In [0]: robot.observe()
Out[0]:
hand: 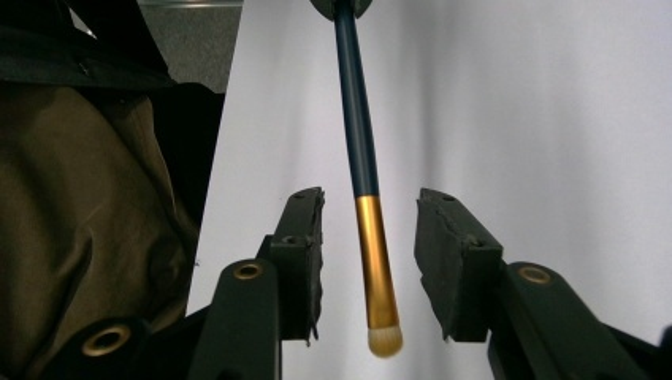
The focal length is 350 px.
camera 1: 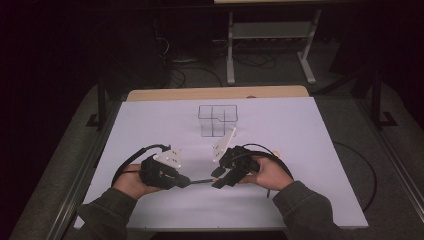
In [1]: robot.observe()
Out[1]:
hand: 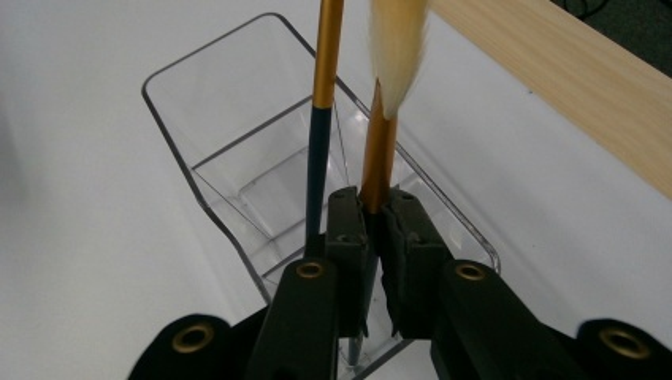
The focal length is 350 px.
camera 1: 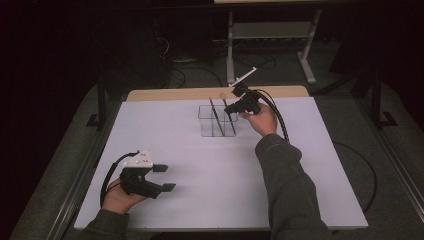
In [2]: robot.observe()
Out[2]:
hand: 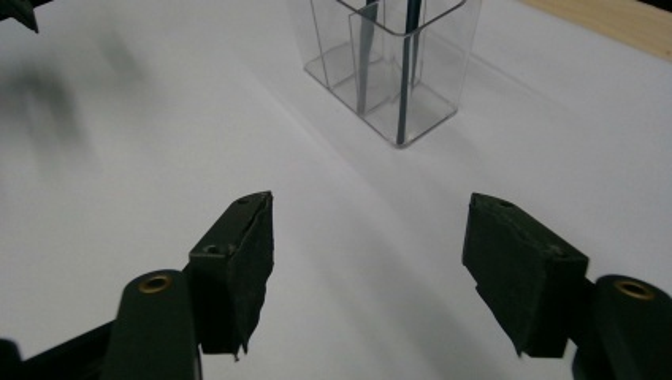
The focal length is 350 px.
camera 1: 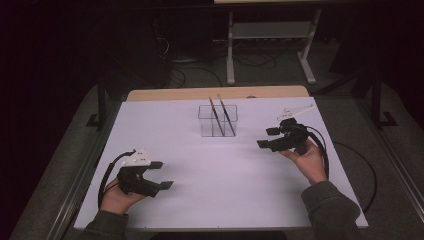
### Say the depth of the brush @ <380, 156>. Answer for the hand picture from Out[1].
~9.3cm

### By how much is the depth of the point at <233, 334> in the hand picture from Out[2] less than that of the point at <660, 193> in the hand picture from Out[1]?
12.6cm

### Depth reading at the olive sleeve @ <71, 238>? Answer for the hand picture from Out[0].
~25.1cm

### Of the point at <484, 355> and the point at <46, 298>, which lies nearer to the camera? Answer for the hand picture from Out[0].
the point at <484, 355>

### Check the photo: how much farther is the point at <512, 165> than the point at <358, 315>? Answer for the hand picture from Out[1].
~13.3cm

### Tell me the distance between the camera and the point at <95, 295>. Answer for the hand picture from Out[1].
~20.7cm

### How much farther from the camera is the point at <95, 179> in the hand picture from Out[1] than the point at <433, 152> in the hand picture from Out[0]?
4.6cm

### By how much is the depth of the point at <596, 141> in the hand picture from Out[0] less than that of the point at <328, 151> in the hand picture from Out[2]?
5.8cm

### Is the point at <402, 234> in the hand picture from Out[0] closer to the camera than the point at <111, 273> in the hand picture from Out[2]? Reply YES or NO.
YES

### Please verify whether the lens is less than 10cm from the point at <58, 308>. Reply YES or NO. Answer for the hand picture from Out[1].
NO

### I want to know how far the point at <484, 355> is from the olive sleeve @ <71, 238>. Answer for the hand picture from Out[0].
~28.2cm

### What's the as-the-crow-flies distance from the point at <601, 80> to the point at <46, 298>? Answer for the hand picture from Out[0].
~38.6cm

